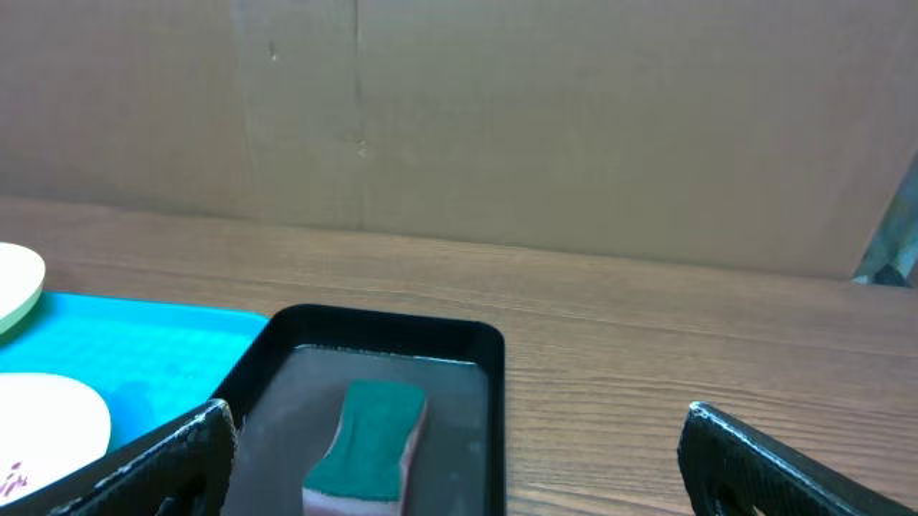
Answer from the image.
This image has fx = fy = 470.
Need the vertical delta between the gripper's pointing axis and the green sponge in tool coordinates. Use a full sentence.
In the wrist camera image, the vertical offset of the green sponge from the gripper's pointing line is 0.146 m down.

Is the black tray at pixel (323,327) positioned less than 0.7 m from the arm's fingertips? Answer yes or no.
Yes.

How far would the fingers have to move in a straight line to touch the turquoise tray at pixel (151,351)? Use a full sentence.
Measured from the fingertips, the turquoise tray at pixel (151,351) is 0.382 m away.

Sideways distance, fingertips to the green sponge? Use a full sentence.
With respect to the gripper tips, the lateral displacement of the green sponge is 0.054 m left.

Distance the end effector must still advance to draw level with the green sponge? Use a full sentence.
Moving straight along its axis, the tool tip reaches the level of the green sponge after 0.113 m.

